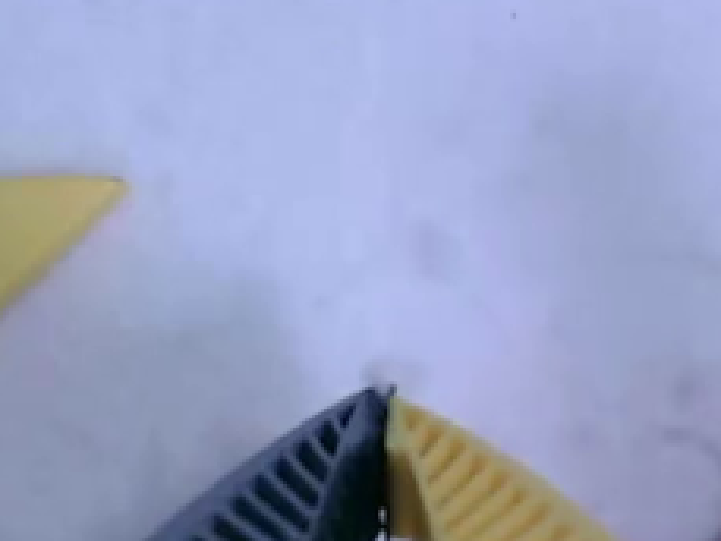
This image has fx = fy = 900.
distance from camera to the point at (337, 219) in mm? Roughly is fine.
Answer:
155 millimeters.
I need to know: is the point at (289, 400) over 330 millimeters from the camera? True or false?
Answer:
False.
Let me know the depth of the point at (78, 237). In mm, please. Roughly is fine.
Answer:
150 millimeters.
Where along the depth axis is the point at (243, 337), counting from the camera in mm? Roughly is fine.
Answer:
151 millimeters.
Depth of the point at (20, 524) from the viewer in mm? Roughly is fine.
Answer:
146 millimeters.
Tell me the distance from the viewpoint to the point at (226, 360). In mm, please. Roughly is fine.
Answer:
151 millimeters.
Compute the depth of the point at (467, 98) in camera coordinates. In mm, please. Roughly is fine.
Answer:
159 millimeters.
